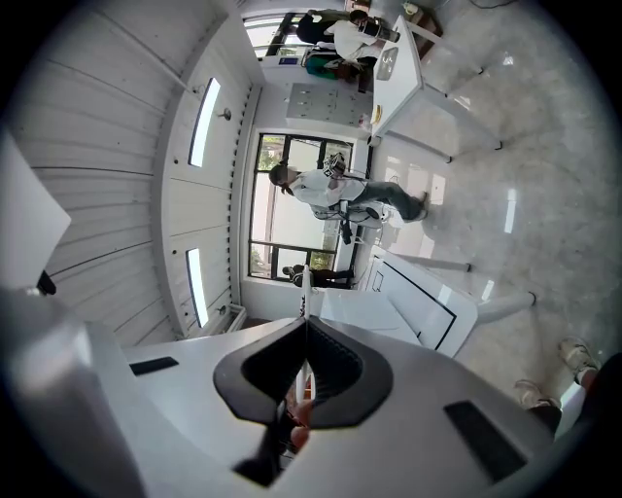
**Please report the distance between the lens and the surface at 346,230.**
2.658 metres

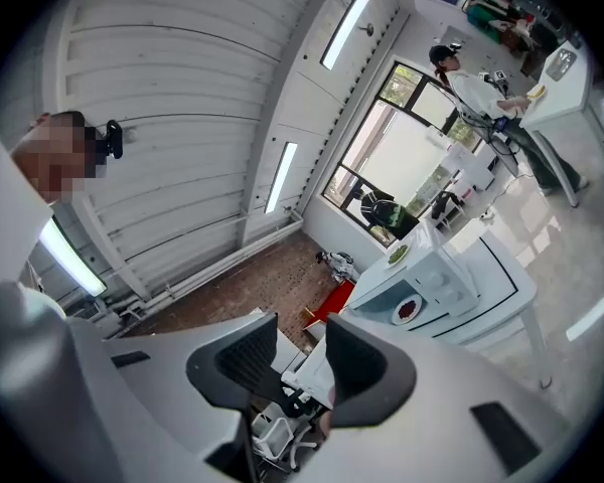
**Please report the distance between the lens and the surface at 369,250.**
3.564 metres

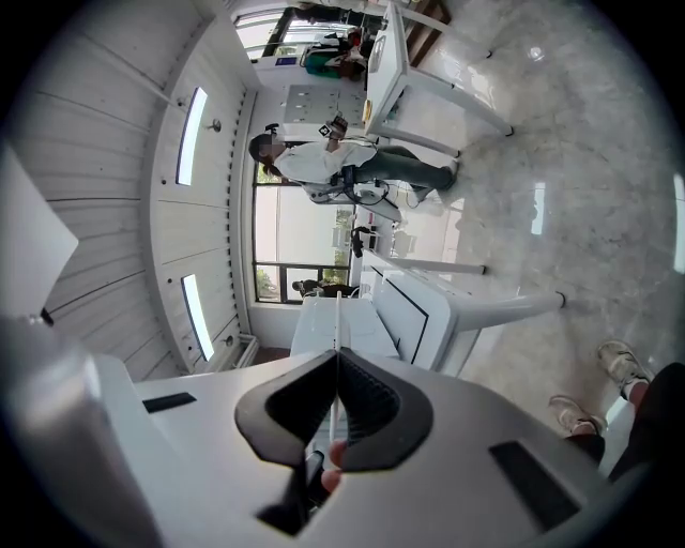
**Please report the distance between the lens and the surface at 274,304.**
3.657 metres

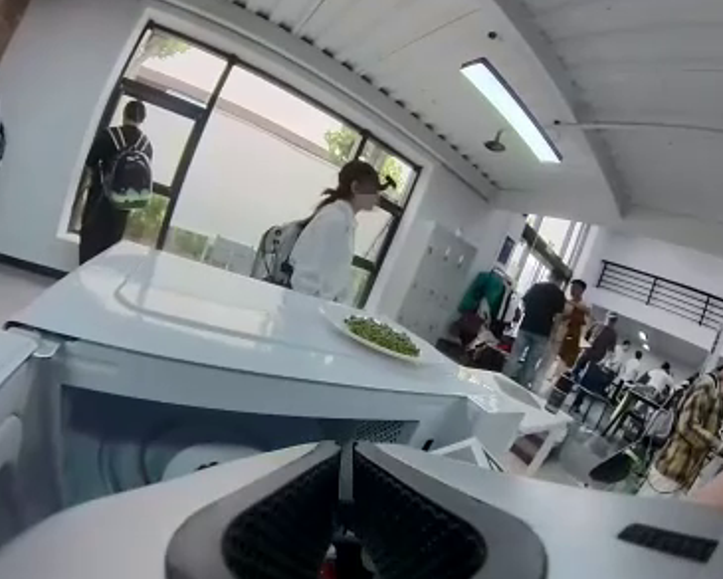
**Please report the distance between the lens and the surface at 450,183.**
3.985 metres

